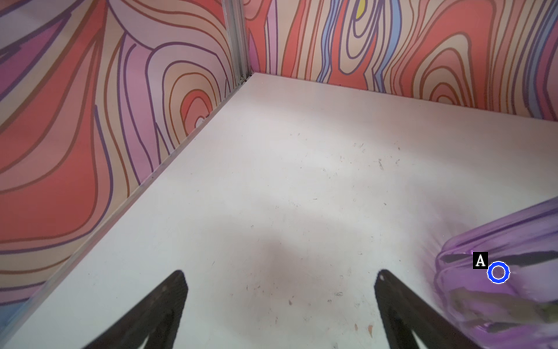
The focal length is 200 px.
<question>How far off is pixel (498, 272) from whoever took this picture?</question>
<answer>151mm</answer>
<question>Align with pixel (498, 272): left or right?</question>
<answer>right</answer>
